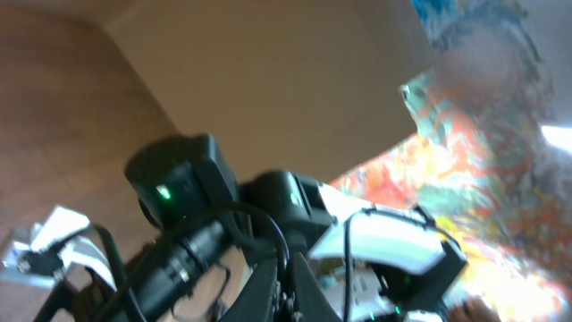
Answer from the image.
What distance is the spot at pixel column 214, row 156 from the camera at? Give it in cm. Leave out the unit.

21.5

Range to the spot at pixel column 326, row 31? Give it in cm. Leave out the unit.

82.3

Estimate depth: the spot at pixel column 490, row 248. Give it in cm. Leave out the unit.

257.4

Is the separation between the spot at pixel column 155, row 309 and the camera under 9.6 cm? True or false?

False

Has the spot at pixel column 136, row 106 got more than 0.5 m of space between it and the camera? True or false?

True

